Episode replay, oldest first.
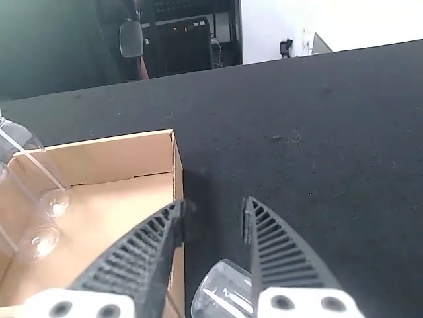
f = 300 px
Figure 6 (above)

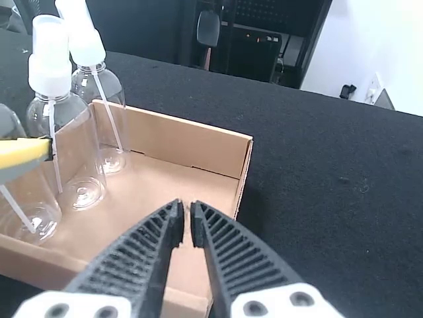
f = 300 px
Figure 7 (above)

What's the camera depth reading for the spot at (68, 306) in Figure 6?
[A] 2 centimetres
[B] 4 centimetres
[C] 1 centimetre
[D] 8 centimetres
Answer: D
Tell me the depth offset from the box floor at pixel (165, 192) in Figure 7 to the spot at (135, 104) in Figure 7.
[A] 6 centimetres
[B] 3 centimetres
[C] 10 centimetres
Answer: C
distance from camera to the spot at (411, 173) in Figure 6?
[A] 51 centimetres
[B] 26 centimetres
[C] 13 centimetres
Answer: B
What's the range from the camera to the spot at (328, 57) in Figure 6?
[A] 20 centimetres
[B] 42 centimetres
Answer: B
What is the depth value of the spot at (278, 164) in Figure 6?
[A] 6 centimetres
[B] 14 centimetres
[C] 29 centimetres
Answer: C
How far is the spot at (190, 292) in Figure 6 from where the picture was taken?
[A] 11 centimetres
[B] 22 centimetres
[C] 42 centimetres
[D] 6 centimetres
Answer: B
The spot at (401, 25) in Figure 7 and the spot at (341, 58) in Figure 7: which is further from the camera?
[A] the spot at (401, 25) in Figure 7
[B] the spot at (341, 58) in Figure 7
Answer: B
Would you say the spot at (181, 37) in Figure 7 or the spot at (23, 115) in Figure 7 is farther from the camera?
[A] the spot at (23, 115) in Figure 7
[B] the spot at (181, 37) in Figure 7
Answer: B
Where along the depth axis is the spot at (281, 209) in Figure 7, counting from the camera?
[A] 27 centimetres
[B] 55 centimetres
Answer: A
